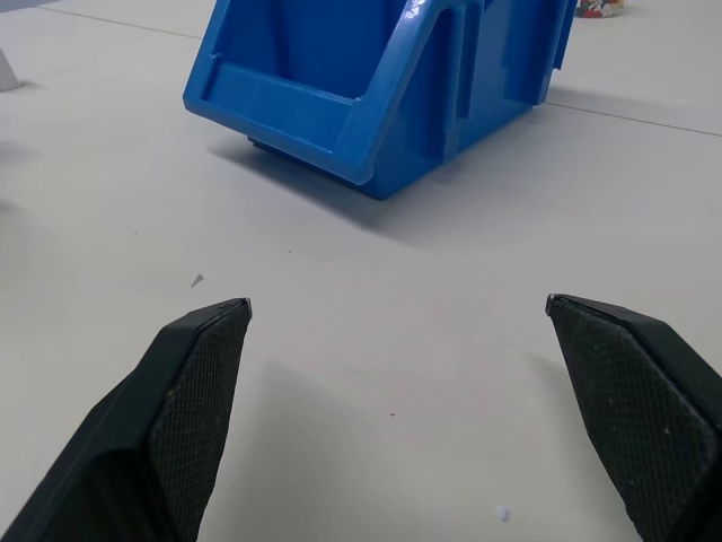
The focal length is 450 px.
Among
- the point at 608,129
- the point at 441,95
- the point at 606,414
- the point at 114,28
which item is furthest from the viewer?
the point at 114,28

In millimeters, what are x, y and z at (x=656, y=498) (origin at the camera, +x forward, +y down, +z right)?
(65, 34, 44)

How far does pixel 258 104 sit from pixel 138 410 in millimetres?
163

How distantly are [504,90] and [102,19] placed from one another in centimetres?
51.3

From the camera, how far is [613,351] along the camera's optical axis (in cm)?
7.7

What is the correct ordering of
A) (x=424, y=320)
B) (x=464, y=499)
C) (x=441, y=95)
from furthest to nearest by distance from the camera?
(x=441, y=95), (x=424, y=320), (x=464, y=499)

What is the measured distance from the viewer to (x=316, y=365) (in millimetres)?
129

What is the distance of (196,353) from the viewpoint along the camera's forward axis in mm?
71

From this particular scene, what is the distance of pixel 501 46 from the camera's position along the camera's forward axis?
0.205 metres

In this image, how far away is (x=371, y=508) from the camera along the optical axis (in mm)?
100

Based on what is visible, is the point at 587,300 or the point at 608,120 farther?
the point at 608,120

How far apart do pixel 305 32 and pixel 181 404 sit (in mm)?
232

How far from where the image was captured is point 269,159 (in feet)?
0.766

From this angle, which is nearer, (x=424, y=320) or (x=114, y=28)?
(x=424, y=320)

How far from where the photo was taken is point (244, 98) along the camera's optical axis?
200mm

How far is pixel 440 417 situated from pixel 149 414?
0.258ft

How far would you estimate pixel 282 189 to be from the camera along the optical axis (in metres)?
0.211

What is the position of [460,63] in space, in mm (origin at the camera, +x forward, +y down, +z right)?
(183, -85, 43)

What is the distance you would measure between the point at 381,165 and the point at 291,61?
10.4 cm

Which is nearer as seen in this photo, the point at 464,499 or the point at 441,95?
the point at 464,499

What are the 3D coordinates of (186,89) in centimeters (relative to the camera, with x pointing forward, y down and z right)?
(21.7, -8.9, -8.4)

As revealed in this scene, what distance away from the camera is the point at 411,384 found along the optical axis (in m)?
0.125

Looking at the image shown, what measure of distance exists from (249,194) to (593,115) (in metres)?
0.201
